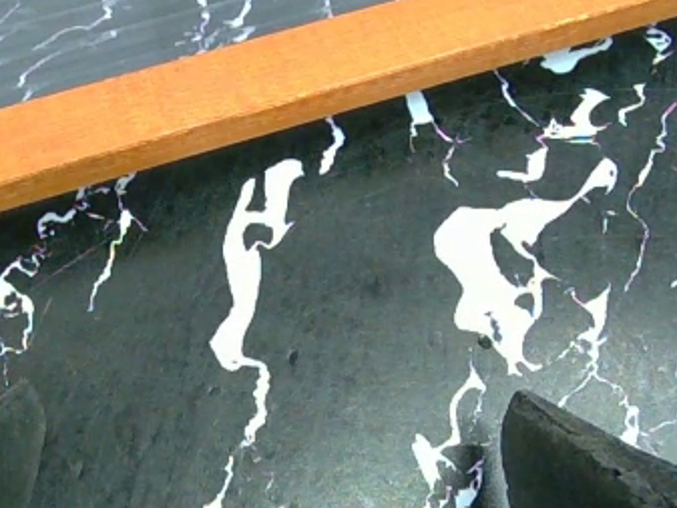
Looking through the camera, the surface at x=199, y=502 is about 6in away.
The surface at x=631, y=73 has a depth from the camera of 8in.
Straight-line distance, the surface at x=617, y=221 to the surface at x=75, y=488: 5in.
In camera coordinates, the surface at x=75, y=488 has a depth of 6in.
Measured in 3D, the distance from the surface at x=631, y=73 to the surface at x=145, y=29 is 5in.
